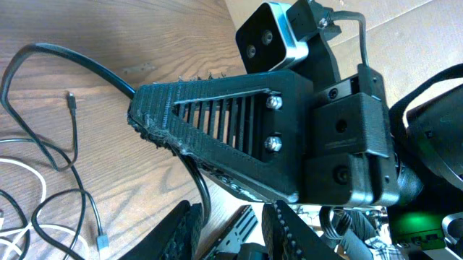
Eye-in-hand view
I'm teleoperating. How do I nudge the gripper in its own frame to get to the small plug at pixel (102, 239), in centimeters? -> Move the gripper 20.8 cm left, 24.8 cm down and 18.6 cm forward.
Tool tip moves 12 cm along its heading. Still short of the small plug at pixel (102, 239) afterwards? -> yes
